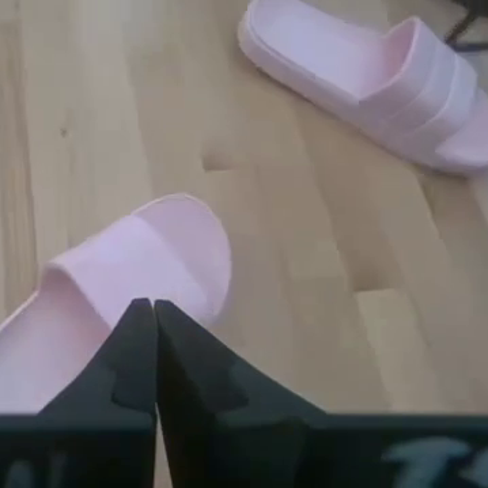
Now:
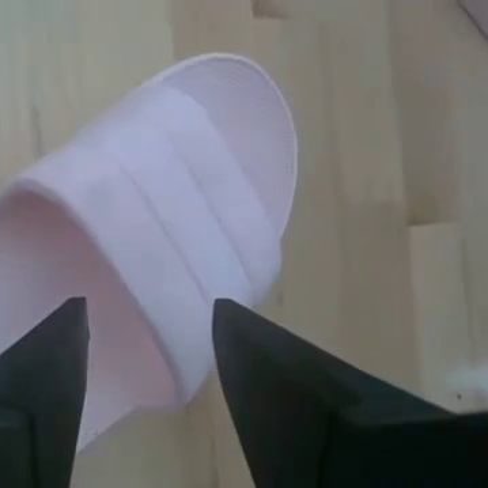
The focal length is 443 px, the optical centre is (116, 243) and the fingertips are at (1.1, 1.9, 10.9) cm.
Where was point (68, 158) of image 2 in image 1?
[76, 250]
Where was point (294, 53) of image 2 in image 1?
[238, 188]
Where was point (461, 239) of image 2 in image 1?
[411, 299]
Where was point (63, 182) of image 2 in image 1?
[71, 260]
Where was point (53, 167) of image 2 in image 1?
[68, 255]
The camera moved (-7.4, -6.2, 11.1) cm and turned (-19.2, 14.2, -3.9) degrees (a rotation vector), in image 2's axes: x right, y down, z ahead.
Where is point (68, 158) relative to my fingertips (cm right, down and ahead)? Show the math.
In image 1: (76, 250)
Lens distortion: small
Corrected for the turn = (76, 250) rotated by (19.2, -14.2, 3.9) degrees = (-41, 84)
Shift in x = -41 - 68 = -109 px
Pixels from centre = -41 - 116 = -157 px
Depth = (focal length * move right - pixels from centre * move ahead) / shift = (443 * (-7.4) - (-157) * 11.1) / (-109) = (-3278.2 - (-1742.7)) / (-109) = -1535.5 / (-109) = 14.1 cm
Right of the camera = (x - centre x) * depth / focal length = (68 - 116) * 14.1 / 443 = -1.5 cm
Down from the camera = (y - centre y) * depth / focal length = (158 - 243) * 14.1 / 443 = -2.7 cm
Offset = (right, down, depth) - fingertips = (-1.5, -2.7, 14.1) - (1.1, 1.9, 10.9) = (-2.6, -4.6, 3.2) cm
Between the fingers? no
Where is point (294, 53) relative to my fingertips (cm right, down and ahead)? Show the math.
In image 1: (238, 188)
Lens distortion: small
Corrected for the turn = (238, 188) rotated by (19.2, -14.2, 3.9) degrees = (140, 35)
Shift in x = 140 - 294 = -154 px
Pixels from centre = 140 - 116 = 24 px
Depth = (focal length * move right - pixels from centre * move ahead) / shift = (443 * (-7.4) - 24 * 11.1) / (-154) = (-3278.2 - 266.4) / (-154) = -3544.6 / (-154) = 23.0 cm
Right of the camera = (x - centre x) * depth / focal length = (294 - 116) * 23.0 / 443 = 9.2 cm
Down from the camera = (y - centre y) * depth / focal length = (53 - 243) * 23.0 / 443 = -9.9 cm
Offset = (right, down, depth) - fingertips = (9.2, -9.9, 23.0) - (1.1, 1.9, 10.9) = (8.1, -11.8, 12.1) cm
Between the fingers? no
